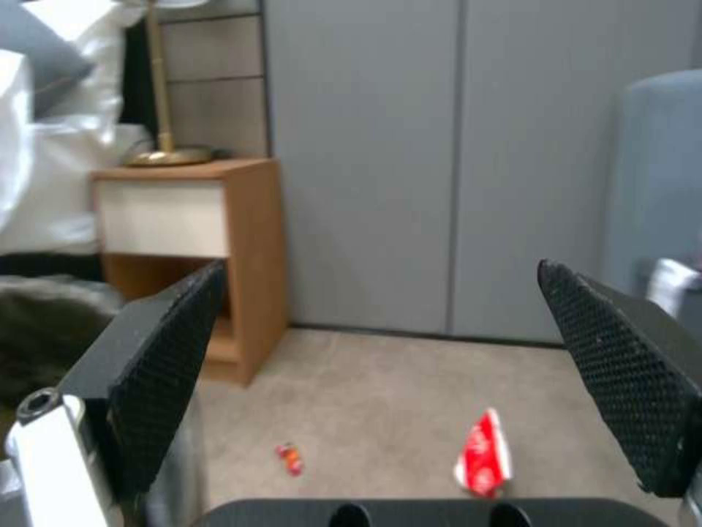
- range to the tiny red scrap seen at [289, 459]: 30.3 in.
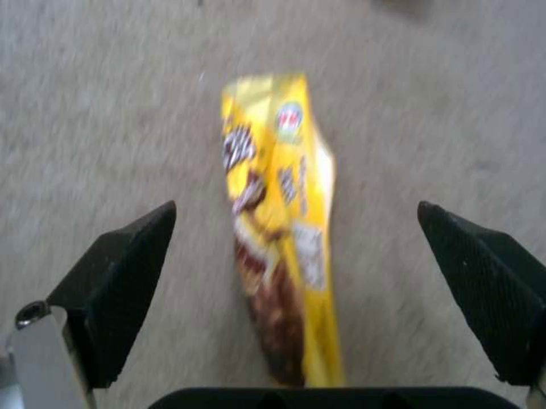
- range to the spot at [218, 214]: 7.2 in.
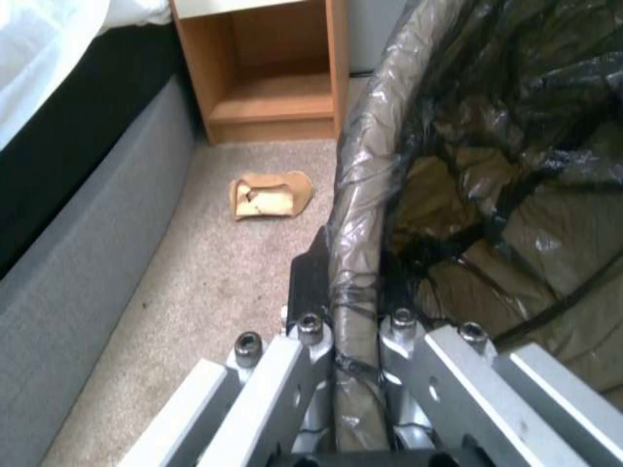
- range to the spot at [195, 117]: 40.0 in.
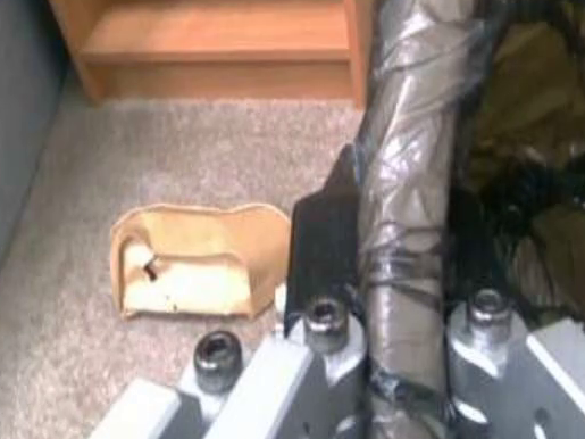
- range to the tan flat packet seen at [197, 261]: 23.1 in.
